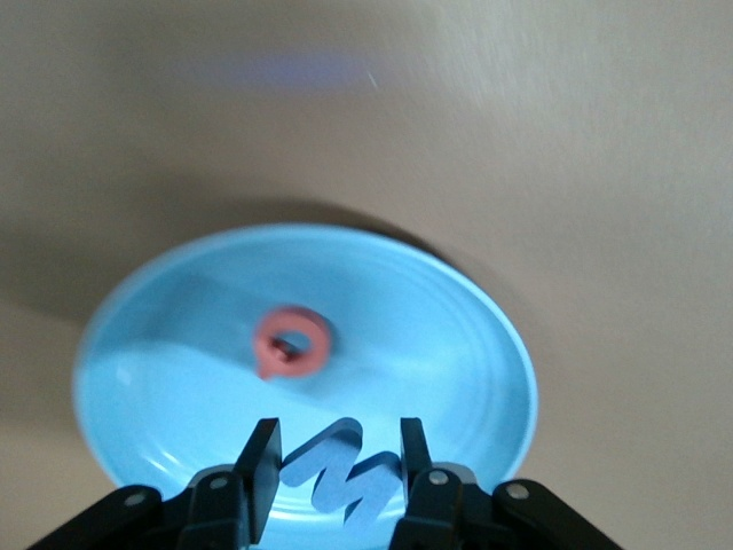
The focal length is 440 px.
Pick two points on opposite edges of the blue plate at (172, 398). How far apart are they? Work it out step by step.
Actual span: about 17.7 cm
Opposite edges: (77, 365), (527, 353)
Span in the image = sqrt((527 - 77)^2 + (365 - 353)^2) = 450 px
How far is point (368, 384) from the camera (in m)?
0.206
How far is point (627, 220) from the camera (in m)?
0.174
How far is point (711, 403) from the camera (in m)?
0.220
